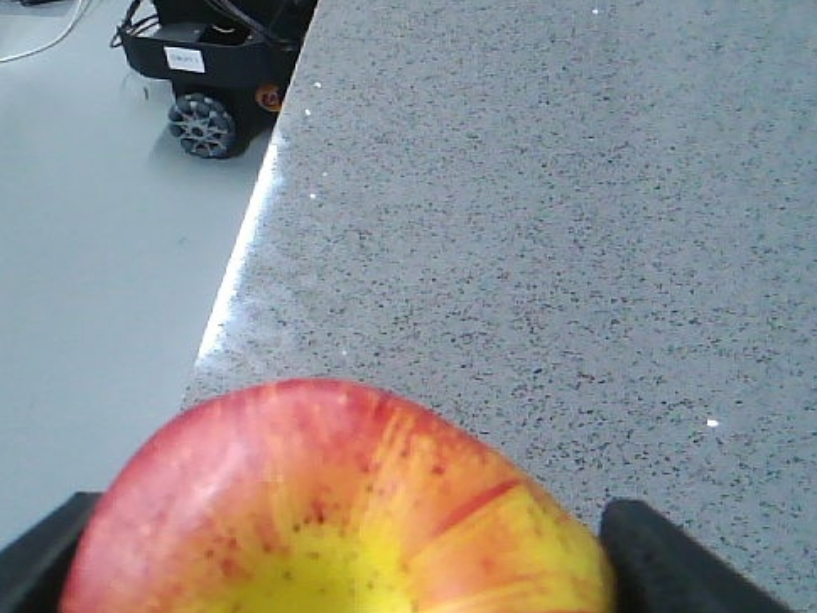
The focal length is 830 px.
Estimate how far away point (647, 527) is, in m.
0.103
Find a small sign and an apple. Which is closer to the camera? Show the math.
Small sign: at (179, 58), depth ≈ 178.6 cm
Apple: at (321, 586), depth ≈ 9.3 cm
Compare the depths: 9.3 < 178.6
Closer to the camera: apple
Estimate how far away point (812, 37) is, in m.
0.605
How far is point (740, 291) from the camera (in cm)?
45.4
